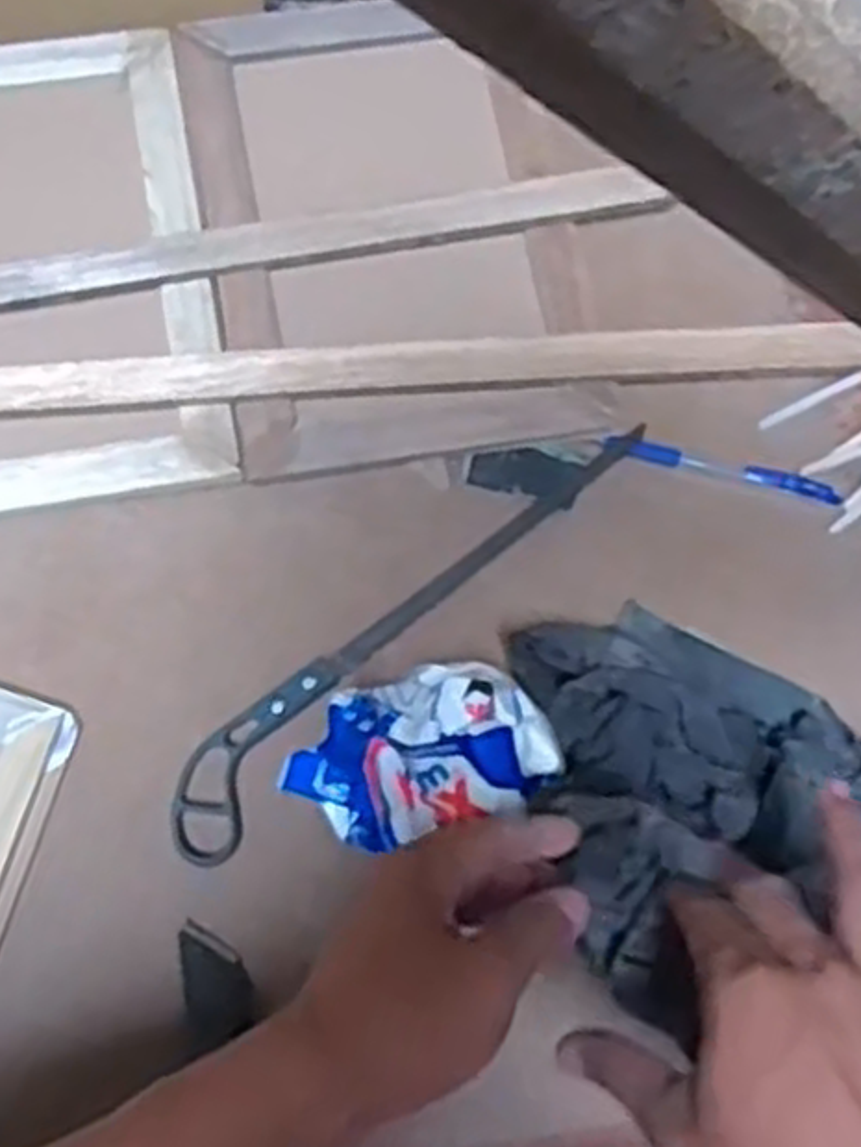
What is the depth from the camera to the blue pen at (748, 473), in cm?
70.8
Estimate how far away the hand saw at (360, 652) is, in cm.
68.5
